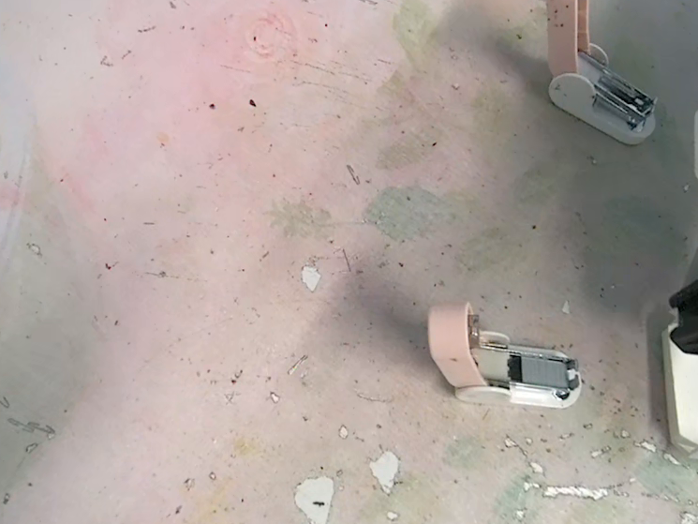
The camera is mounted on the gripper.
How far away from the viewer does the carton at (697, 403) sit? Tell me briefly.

0.334 m, roughly.

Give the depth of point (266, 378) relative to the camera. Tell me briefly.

About 0.297 m.

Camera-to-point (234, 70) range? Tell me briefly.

Roughly 0.352 m from the viewpoint.

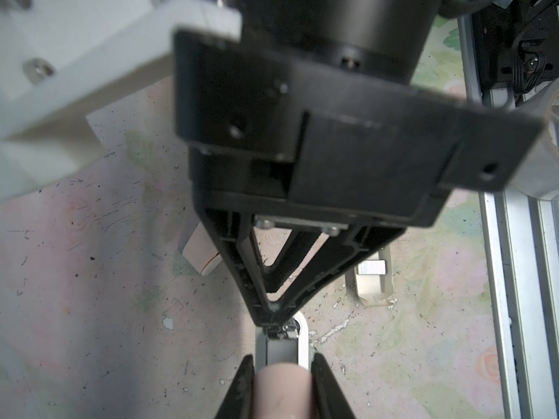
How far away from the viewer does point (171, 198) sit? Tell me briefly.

0.240 m, roughly.

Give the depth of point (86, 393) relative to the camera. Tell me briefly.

About 0.214 m.

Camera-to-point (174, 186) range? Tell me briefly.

Roughly 0.241 m from the viewpoint.

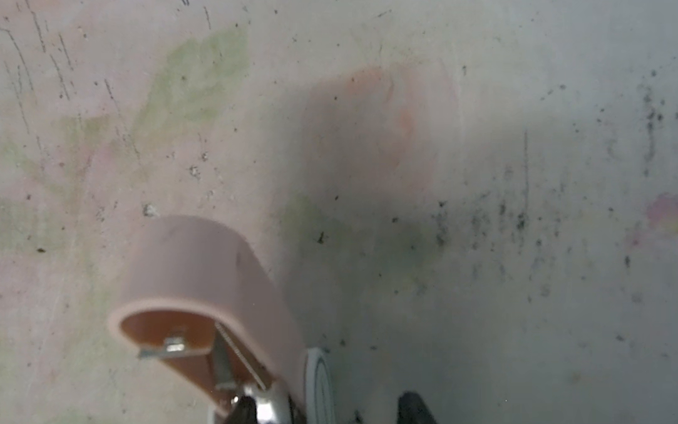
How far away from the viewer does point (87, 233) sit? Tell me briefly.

0.143 m, roughly.

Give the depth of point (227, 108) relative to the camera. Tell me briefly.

About 0.140 m.

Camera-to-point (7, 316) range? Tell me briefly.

Roughly 0.144 m from the viewpoint.

